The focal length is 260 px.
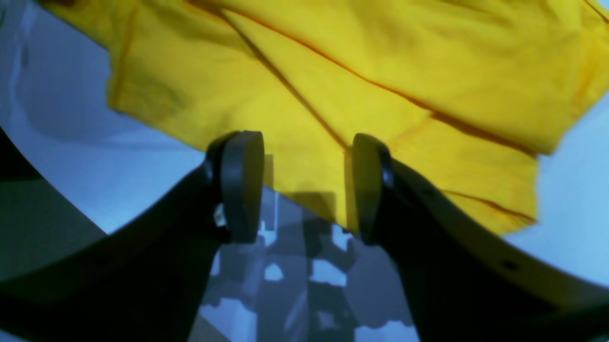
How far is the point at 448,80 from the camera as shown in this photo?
139 mm

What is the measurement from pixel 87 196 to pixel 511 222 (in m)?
0.302

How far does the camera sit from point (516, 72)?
129mm

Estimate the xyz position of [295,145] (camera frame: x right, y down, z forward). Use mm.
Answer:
(-6, -16, 163)

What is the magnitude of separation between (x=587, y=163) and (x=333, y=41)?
14.7cm

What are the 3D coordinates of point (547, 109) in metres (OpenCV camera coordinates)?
(0.117, -0.030, 0.124)

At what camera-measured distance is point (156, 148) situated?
19.6cm

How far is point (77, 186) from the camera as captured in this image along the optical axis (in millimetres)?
219

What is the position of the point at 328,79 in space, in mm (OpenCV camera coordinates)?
(14, -55, 156)

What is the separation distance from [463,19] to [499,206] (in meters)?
0.099

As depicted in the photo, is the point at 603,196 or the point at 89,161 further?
the point at 89,161

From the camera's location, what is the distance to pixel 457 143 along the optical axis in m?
0.140

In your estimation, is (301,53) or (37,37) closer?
(301,53)

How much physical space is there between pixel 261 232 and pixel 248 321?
0.065 meters

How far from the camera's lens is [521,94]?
0.421 ft

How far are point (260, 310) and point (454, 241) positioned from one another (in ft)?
0.515

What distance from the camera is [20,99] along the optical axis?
0.766 feet

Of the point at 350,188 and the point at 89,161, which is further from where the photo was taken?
the point at 89,161

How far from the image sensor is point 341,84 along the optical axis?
0.508 ft

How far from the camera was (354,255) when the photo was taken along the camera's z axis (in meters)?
0.160

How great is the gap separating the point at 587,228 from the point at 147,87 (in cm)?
28.3
